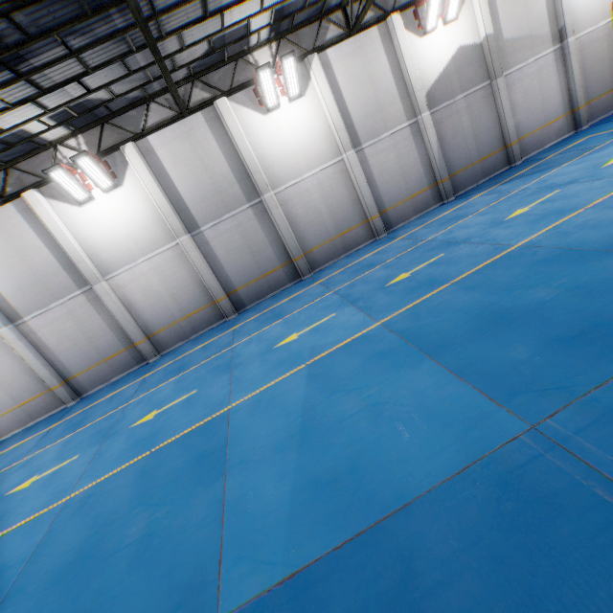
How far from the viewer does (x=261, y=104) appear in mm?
12523

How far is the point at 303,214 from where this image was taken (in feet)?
45.7

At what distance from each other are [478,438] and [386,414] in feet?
4.29

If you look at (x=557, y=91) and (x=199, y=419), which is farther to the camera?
(x=557, y=91)

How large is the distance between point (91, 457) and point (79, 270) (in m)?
7.87

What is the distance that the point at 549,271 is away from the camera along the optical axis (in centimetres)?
602

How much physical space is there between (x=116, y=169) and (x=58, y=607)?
42.6ft

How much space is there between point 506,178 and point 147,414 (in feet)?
56.0

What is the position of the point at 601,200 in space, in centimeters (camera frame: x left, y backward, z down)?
(-738, -766, -265)

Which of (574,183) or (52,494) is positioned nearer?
(52,494)

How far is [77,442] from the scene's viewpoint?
9.46 meters

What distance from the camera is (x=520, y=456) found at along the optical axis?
10.7 feet

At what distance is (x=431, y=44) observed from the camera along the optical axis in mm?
13328

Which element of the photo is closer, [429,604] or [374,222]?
[429,604]

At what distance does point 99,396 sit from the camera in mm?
12930

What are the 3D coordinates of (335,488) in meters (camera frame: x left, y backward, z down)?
(-0.38, -3.95, 2.34)

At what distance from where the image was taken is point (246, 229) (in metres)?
13.6

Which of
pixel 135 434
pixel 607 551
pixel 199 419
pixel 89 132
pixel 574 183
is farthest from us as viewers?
pixel 89 132

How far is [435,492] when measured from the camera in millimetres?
3342

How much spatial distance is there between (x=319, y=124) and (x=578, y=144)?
37.4 ft

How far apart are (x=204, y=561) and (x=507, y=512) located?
3.57m

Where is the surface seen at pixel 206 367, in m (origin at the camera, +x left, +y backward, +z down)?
(3.29, -10.07, 2.00)

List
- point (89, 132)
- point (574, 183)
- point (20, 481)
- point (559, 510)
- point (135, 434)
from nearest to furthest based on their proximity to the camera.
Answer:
point (559, 510) < point (135, 434) < point (20, 481) < point (574, 183) < point (89, 132)
